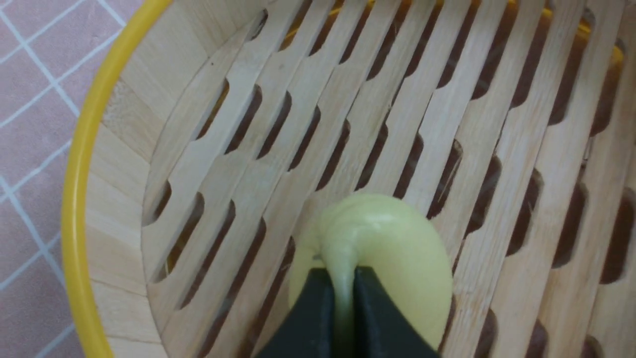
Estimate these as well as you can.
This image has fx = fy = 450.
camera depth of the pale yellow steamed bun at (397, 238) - 5.0 inches
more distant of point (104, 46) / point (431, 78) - point (104, 46)
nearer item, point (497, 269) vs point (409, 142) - point (497, 269)
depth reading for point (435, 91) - 7.1 inches
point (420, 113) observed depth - 7.0 inches
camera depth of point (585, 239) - 5.9 inches
